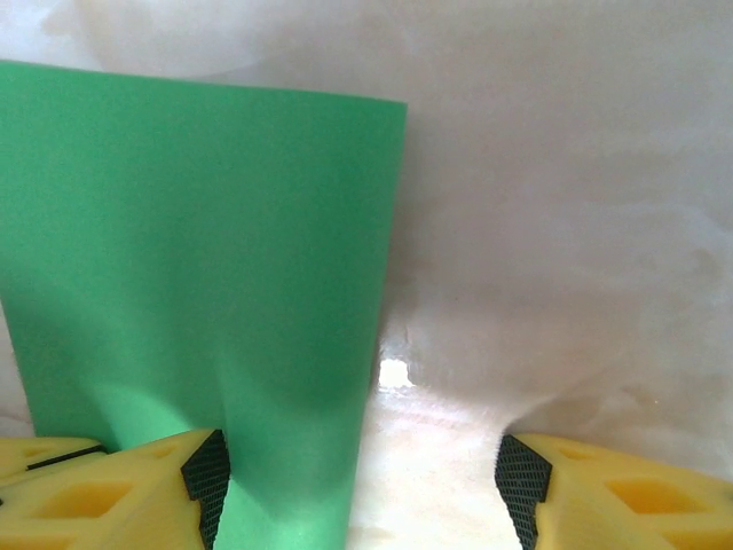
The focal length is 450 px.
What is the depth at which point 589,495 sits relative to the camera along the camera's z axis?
63mm

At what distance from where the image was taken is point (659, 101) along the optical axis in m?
0.06

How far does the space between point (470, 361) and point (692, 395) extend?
39mm

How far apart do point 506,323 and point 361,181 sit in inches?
1.42

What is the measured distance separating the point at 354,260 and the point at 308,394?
3.1cm

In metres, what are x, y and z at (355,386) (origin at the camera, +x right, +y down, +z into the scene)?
(-0.002, 0.022, 0.091)

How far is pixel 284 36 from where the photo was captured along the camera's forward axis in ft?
0.23

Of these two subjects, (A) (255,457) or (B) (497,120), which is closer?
(B) (497,120)

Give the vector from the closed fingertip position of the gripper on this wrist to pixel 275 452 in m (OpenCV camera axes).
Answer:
(-0.021, 0.003, 0.006)

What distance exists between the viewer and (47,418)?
0.12 m

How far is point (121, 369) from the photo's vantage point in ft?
0.34

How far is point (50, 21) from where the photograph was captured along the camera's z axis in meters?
0.08

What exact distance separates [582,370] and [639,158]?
38 mm

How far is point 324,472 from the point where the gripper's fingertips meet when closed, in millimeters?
14

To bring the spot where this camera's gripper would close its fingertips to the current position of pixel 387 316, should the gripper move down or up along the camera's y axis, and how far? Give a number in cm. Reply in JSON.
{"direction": "up", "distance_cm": 2.8}

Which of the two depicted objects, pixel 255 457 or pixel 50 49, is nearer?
pixel 50 49

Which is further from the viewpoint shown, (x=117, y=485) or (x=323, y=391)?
(x=323, y=391)

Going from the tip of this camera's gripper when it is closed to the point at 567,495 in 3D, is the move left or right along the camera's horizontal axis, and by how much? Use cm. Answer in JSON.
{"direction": "right", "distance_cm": 3.0}

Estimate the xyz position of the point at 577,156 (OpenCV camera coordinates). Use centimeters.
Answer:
(3.2, -1.9, 6.9)

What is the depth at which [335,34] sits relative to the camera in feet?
0.23

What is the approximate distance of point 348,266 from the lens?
0.08 m

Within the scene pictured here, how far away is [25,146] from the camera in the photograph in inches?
3.43

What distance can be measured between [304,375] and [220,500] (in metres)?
0.03

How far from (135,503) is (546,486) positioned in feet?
0.21

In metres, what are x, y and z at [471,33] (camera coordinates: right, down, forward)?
(0.015, -0.036, 0.066)
